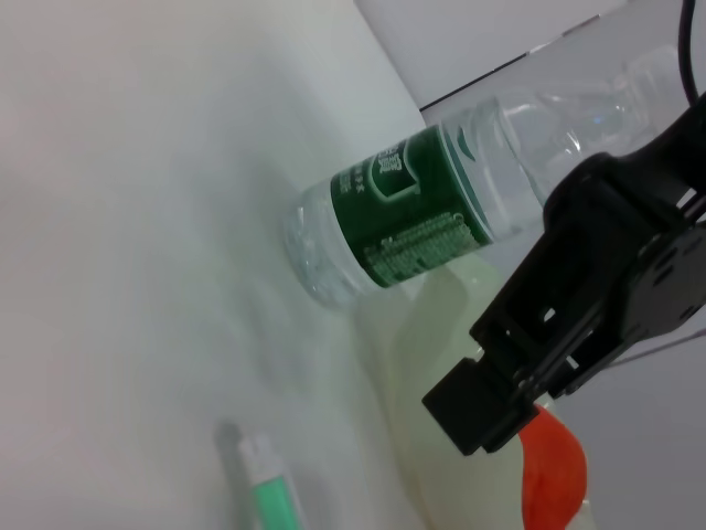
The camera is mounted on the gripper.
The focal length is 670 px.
between the surface at [661, 375] and the surface at [498, 356] which is further from camera
=> The surface at [661, 375].
quick check: the surface at [309, 511] or the surface at [460, 197] closer to cam?
=> The surface at [309, 511].
Answer this for the image: the surface at [395, 496] closer to the camera than the surface at [186, 211]? True or false?
=> False.
Can you tell if the surface at [230, 273] is more than 410 mm away from the camera? True or false?
=> False.
